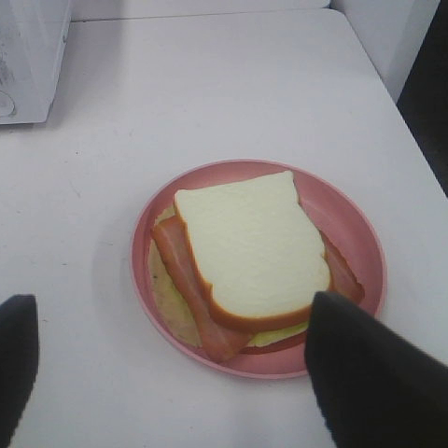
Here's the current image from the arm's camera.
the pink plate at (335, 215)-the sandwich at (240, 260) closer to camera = sandwich
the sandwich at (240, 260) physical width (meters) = 0.14
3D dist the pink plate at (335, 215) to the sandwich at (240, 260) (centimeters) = 12
